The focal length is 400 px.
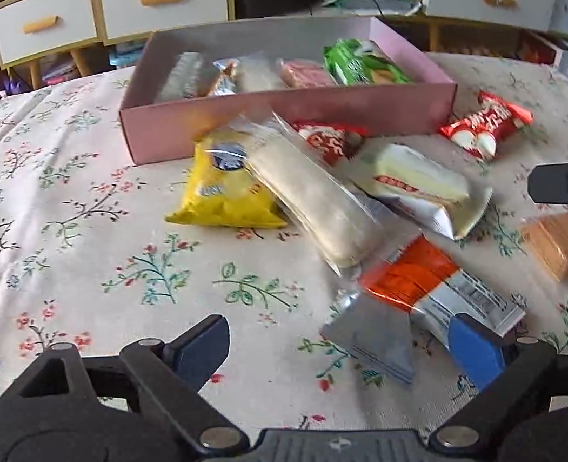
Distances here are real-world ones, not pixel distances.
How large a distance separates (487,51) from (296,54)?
1192mm

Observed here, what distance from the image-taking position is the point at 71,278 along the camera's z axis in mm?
207

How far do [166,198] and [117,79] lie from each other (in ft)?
0.778

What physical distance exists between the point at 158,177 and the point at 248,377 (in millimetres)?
159

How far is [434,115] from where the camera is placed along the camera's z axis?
29.2cm

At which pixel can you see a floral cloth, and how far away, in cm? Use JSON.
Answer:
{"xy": [45, 237], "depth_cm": 23.0}

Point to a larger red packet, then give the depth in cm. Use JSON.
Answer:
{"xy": [486, 123], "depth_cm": 27.4}

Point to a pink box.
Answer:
(287, 113)

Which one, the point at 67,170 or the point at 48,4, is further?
the point at 48,4

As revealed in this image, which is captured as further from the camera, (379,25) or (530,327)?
(379,25)

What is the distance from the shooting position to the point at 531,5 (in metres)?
0.939

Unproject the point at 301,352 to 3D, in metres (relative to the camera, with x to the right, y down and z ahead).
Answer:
(0.007, 0.053, 0.171)

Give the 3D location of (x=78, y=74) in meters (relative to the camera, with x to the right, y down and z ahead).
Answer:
(-0.669, -0.483, 1.091)

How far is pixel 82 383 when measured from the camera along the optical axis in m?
0.076

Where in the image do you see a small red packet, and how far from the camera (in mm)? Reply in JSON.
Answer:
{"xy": [328, 139], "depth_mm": 246}

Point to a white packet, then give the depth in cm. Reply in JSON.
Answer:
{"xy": [417, 182], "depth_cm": 23.5}

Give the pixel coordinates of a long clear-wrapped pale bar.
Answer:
[310,194]

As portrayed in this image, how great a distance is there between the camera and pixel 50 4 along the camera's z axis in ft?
2.877

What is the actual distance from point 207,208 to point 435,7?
1.083 m

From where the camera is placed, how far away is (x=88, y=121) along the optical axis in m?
0.335

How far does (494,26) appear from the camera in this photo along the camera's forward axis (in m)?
1.009

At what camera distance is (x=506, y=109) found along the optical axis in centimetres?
27.1

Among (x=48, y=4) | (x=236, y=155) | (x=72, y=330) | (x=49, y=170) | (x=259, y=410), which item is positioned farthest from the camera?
(x=48, y=4)
